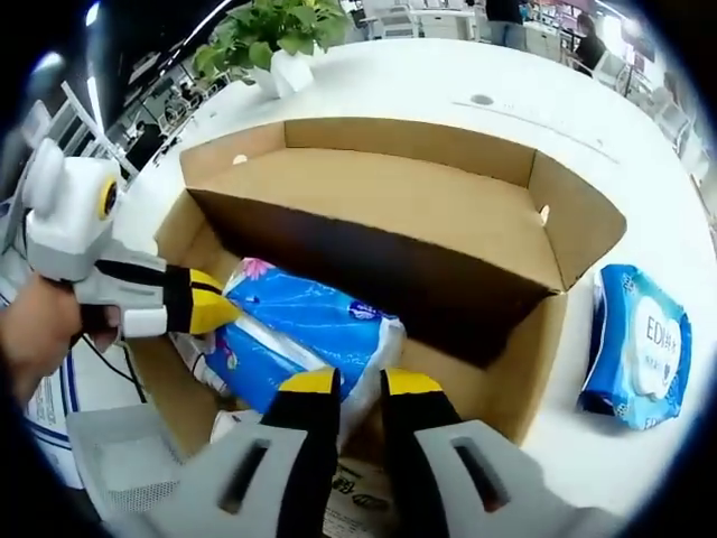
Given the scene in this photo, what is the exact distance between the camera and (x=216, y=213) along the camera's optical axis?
0.190 m

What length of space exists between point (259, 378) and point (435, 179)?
17.8 cm

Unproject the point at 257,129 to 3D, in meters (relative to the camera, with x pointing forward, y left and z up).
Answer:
(0.235, 0.125, 0.165)

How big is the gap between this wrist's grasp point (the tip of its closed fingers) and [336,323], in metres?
0.033

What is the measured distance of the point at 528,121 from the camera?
0.733ft

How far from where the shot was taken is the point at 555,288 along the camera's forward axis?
0.211 ft

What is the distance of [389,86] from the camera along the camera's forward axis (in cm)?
34.3

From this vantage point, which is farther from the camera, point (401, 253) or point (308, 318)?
point (308, 318)

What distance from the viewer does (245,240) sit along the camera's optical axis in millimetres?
205

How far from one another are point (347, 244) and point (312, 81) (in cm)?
61.0

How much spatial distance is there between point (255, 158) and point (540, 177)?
0.289 metres

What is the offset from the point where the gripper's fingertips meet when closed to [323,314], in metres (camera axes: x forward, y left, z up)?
(0.005, 0.032, 0.027)

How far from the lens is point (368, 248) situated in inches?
4.43

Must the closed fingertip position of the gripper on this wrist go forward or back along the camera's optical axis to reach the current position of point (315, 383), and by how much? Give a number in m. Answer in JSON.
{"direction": "back", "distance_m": 0.035}

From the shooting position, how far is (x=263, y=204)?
0.128m

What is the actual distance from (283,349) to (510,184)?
0.720 ft

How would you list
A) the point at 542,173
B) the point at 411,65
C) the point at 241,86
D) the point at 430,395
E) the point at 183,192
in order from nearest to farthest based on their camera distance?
the point at 430,395 < the point at 542,173 < the point at 183,192 < the point at 411,65 < the point at 241,86

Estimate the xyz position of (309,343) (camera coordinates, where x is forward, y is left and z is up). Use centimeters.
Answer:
(12.8, 2.8, -4.5)

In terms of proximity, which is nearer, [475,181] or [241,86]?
[475,181]

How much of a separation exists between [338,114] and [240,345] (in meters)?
0.356

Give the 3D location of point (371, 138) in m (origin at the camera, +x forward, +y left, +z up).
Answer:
(0.222, -0.013, 0.132)

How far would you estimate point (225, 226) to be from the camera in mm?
209

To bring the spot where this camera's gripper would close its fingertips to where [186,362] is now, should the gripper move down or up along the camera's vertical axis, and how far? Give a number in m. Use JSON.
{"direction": "down", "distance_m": 0.035}

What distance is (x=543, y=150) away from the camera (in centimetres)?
19.5

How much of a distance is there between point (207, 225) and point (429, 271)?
0.758ft

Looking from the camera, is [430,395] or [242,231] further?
[242,231]

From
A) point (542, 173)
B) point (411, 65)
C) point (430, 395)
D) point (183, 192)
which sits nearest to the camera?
point (430, 395)
